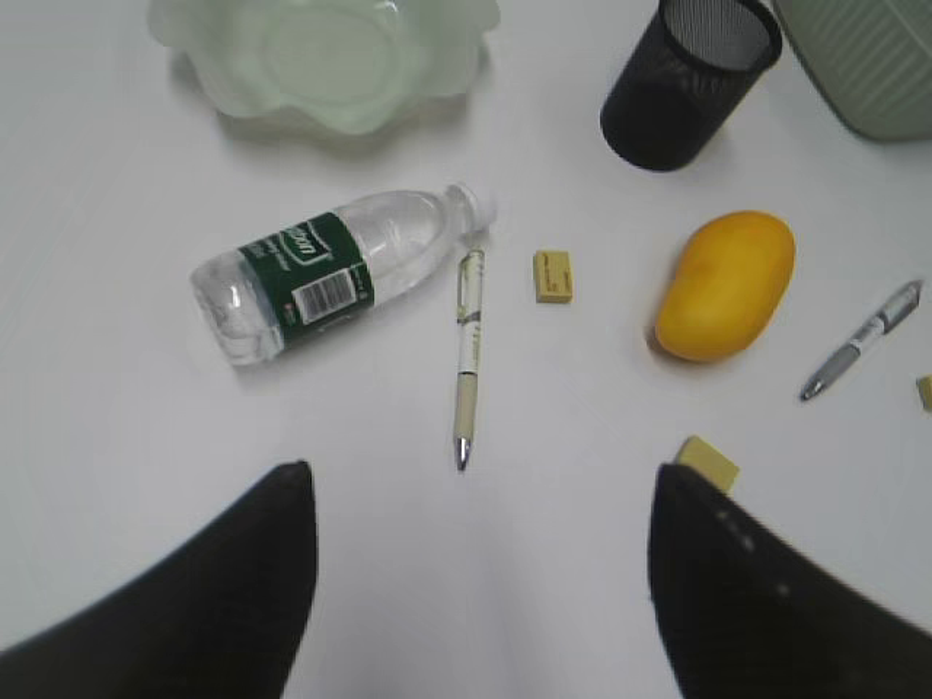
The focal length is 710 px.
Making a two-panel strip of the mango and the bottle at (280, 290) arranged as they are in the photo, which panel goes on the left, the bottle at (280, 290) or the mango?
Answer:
the bottle
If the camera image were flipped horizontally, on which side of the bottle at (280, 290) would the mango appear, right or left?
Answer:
left
